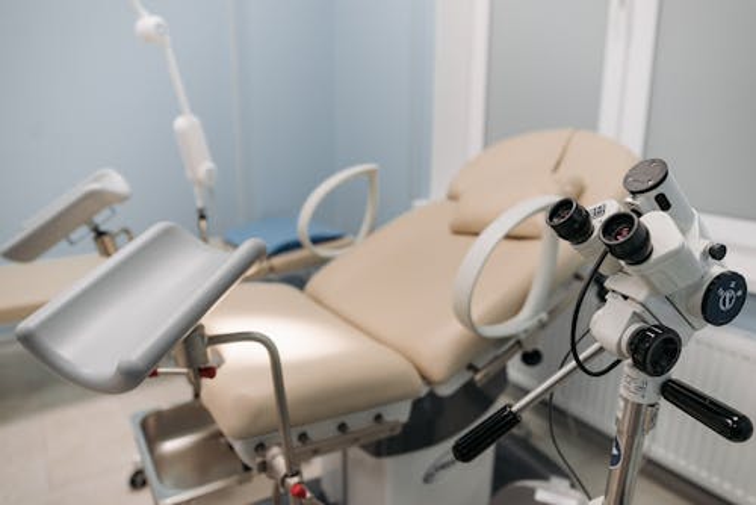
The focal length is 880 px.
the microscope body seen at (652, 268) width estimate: 18.2 centimeters
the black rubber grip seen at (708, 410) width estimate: 3.1 centimeters
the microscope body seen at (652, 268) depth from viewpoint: 103.7 centimeters
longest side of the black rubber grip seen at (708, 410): 12.0 centimeters
